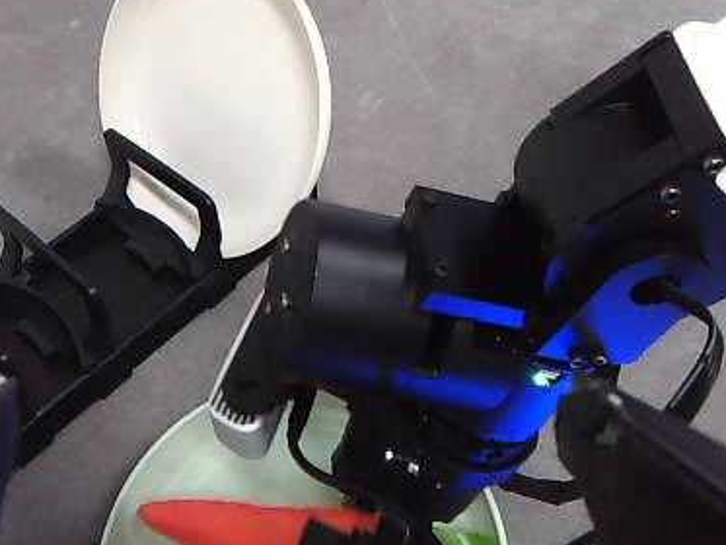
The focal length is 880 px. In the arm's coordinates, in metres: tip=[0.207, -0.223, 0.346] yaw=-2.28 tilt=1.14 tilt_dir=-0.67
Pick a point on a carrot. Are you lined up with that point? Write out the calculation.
Carrot: at (218, 530)
Spot straight below the gripper: below the image
Gap right in the image: about -0.069 m
Gap up in the image: about 0.130 m
Image right, in the arm's axes = (cos(yaw), sin(yaw)) = (cos(-2.28), sin(-2.28)) = (-0.651, -0.759)
Image up, in the arm's axes = (-sin(yaw), cos(yaw)) = (0.759, -0.651)
Move = gap right * image right + gap up * image up = -0.069 * (-0.651, -0.759) + 0.130 * (0.759, -0.651) = (0.144, -0.032) m
Target = tip + move = (0.207, -0.223) + (0.144, -0.032) = (0.351, -0.255) m
Distance to move = sqrt(0.144^2 + (-0.032)^2) = 0.148 m
Lined up (within 0.02 m)? 0.148 >= 0.02, so no
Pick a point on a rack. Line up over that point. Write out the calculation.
Rack: at (43, 322)
Spot straight below the gripper: below the image
Gap right in the image: about -0.183 m
Gap up in the image: about 0.267 m
Image right, in the arm's axes = (cos(yaw), sin(yaw)) = (cos(-2.28), sin(-2.28)) = (-0.651, -0.759)
Image up, in the arm's axes = (-sin(yaw), cos(yaw)) = (0.759, -0.651)
Move = gap right * image right + gap up * image up = -0.183 * (-0.651, -0.759) + 0.267 * (0.759, -0.651) = (0.322, -0.035) m
Target = tip + move = (0.207, -0.223) + (0.322, -0.035) = (0.529, -0.258) m
Distance to move = sqrt(0.322^2 + (-0.035)^2) = 0.324 m
Lined up to begin with (within 0.02 m)? 0.324 >= 0.02, so no
